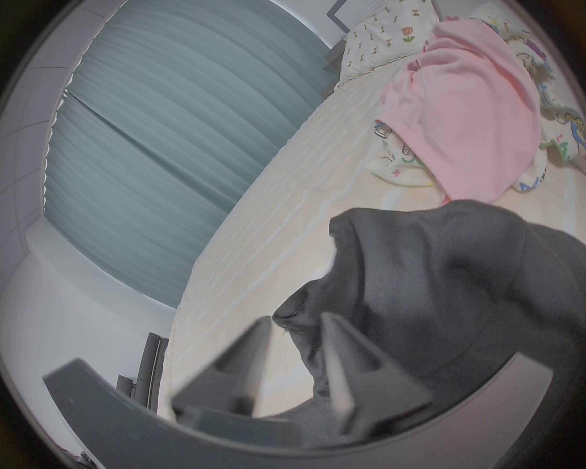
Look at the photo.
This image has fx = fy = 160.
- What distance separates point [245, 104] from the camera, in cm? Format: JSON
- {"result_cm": 94.1}
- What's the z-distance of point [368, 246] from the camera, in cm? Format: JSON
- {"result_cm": 8.4}
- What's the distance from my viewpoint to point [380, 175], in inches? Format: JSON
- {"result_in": 6.0}
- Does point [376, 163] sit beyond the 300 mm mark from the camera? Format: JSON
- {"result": false}
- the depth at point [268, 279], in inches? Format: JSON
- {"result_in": 9.2}
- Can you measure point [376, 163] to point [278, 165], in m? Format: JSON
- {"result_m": 0.550}
